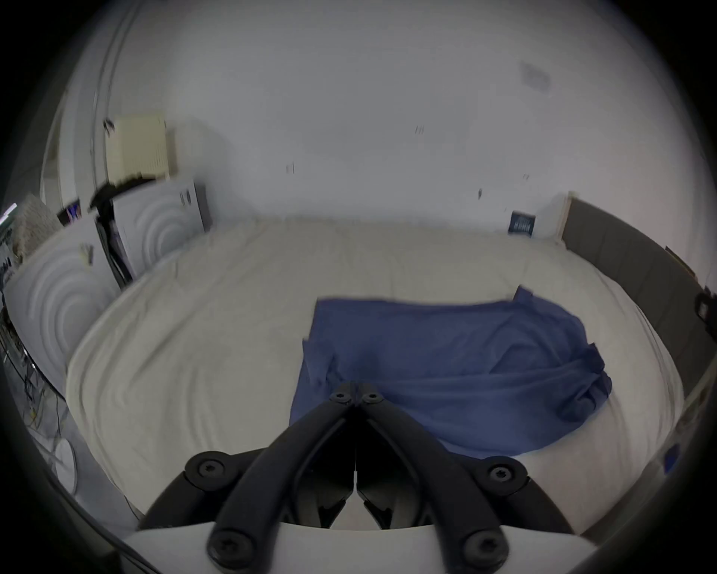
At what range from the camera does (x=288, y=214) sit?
3.640 ft

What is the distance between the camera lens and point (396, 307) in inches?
16.56

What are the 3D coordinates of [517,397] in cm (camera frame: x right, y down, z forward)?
(25.2, 17.3, 24.8)

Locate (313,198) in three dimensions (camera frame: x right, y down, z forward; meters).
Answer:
(-0.238, -0.473, 1.047)

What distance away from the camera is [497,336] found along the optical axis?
0.353m

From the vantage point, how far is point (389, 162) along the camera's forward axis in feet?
2.971

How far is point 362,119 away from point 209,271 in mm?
917

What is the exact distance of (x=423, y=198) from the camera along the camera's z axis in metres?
0.983

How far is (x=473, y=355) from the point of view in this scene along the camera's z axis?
0.322 metres

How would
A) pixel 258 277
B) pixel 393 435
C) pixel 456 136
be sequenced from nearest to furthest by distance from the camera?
pixel 393 435
pixel 258 277
pixel 456 136

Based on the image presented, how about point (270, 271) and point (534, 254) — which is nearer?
point (270, 271)

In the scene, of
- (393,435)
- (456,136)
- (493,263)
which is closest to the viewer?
(393,435)

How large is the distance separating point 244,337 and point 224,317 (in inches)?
3.32

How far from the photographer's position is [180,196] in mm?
820

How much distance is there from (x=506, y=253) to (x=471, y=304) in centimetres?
43.4

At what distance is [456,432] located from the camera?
0.219 metres

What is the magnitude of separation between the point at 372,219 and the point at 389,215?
0.094 m

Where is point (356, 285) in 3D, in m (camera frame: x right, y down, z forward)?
(-0.005, -0.006, 0.483)

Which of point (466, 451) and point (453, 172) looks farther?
point (453, 172)

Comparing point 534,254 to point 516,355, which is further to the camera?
point 534,254

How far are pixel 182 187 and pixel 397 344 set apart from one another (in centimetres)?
132.0

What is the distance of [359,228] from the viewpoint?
847 millimetres

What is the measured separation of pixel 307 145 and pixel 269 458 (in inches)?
45.77
